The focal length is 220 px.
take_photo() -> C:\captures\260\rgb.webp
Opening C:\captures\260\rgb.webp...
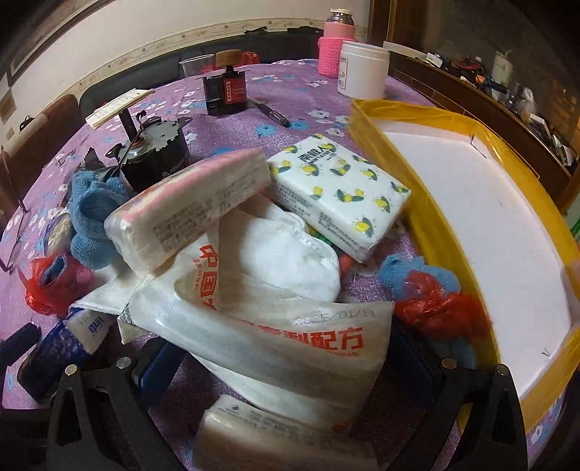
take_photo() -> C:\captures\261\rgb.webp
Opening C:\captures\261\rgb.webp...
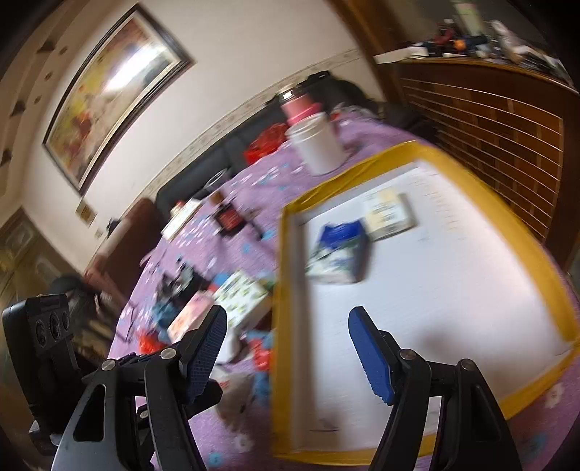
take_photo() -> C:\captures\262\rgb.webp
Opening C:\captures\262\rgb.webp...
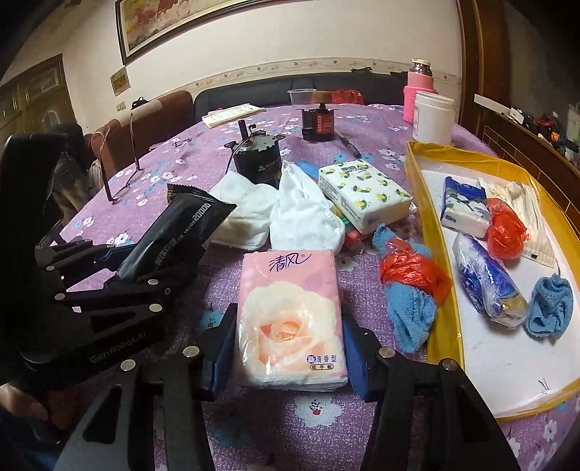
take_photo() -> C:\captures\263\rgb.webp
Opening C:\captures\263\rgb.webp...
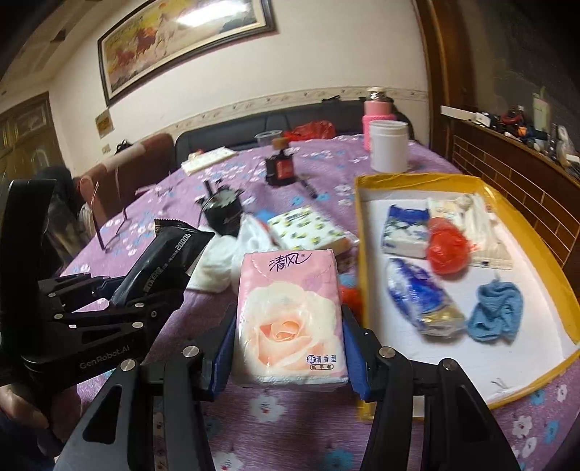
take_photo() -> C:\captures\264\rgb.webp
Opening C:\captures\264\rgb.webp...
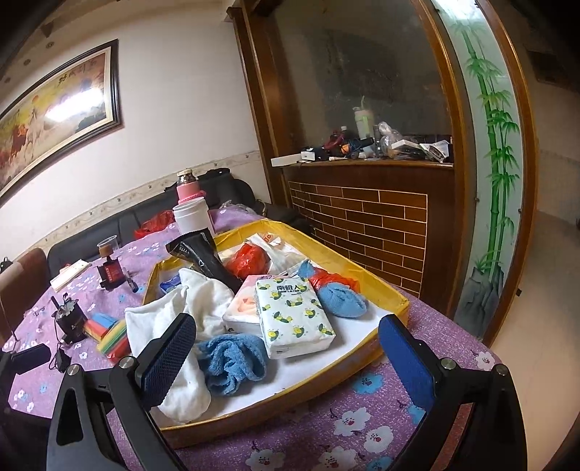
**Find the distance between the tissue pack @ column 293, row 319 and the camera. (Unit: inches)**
6.7 inches.

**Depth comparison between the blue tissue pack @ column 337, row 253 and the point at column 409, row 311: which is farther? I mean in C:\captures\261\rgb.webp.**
The blue tissue pack @ column 337, row 253.

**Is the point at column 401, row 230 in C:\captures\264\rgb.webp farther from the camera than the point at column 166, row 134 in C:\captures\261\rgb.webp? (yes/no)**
No.

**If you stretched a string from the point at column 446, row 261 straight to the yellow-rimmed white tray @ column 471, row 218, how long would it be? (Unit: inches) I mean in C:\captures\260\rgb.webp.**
3.7 inches.

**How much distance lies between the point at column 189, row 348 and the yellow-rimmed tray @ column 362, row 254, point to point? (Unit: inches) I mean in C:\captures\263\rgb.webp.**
6.1 inches.

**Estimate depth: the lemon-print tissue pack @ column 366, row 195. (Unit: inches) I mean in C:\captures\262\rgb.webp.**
6.2 inches.

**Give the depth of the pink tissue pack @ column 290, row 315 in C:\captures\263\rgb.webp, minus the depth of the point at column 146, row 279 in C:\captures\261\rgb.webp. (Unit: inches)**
-20.5 inches.

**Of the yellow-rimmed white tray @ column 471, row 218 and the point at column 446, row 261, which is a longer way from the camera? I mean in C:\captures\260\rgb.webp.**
The yellow-rimmed white tray @ column 471, row 218.

